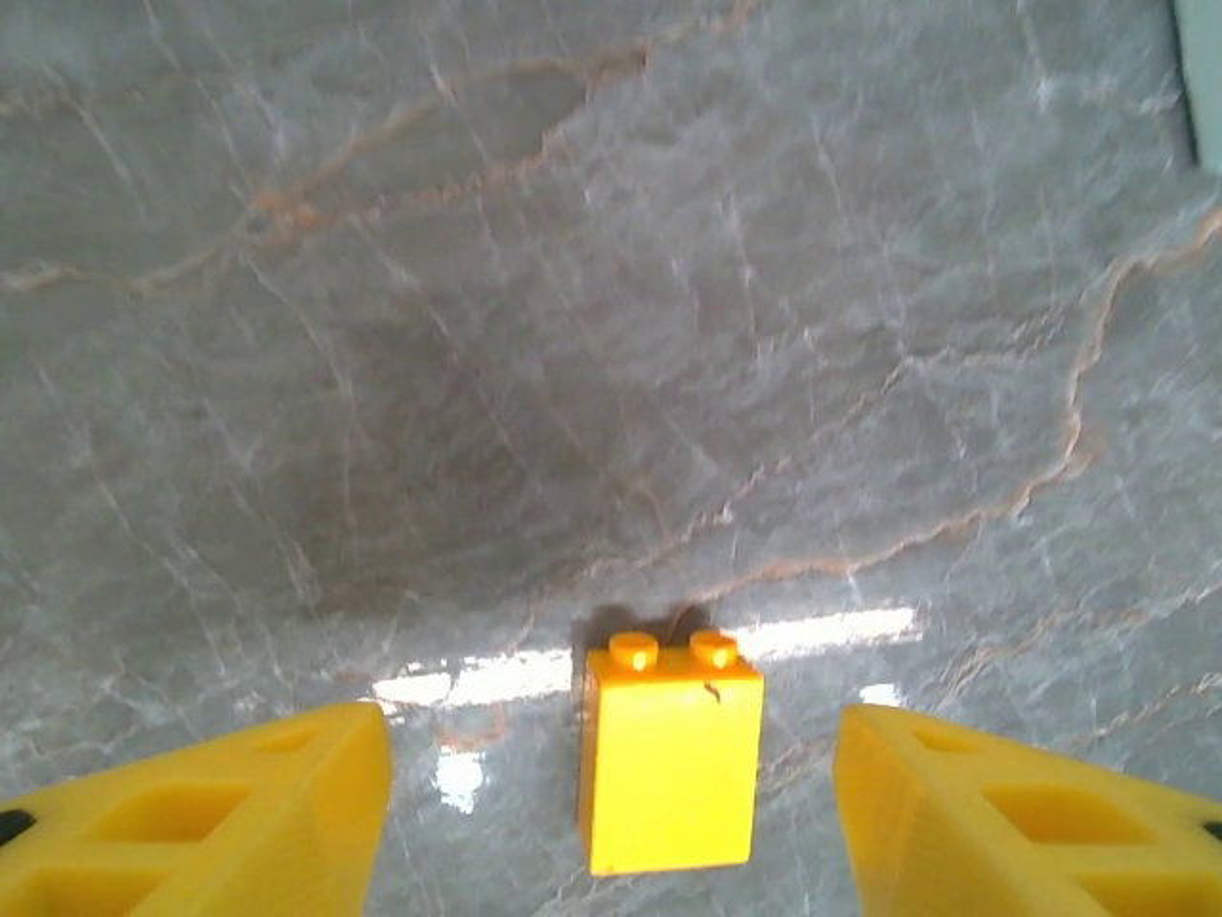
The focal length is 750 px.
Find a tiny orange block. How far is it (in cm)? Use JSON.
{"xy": [669, 755], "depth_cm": 13.9}
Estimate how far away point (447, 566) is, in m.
0.141
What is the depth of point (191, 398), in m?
0.129
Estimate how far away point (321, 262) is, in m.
0.130
